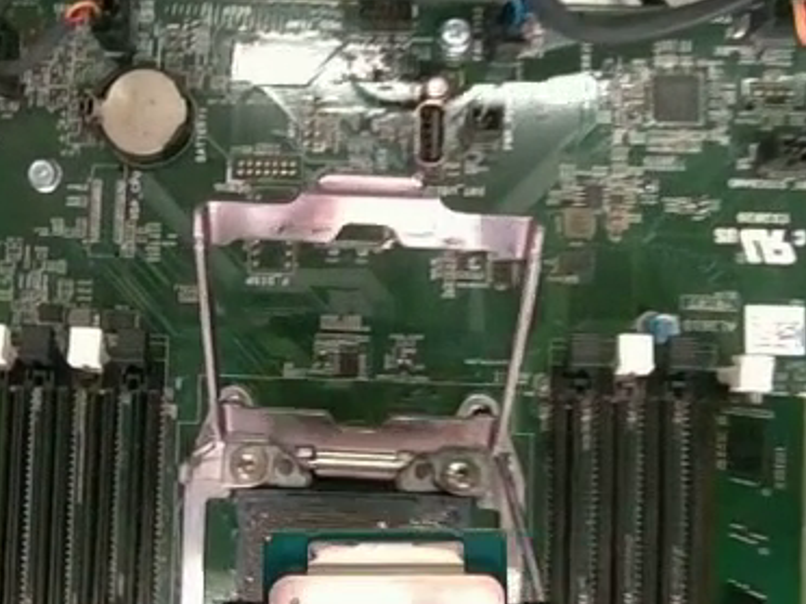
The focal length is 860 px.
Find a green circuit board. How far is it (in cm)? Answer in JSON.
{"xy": [724, 191], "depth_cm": 19.6}
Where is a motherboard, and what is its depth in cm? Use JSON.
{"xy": [668, 310], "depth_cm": 19.5}
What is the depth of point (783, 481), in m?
0.163
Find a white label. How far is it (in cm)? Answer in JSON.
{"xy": [772, 327], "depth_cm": 19.4}
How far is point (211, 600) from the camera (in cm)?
19.0
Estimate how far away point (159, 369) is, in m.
0.196
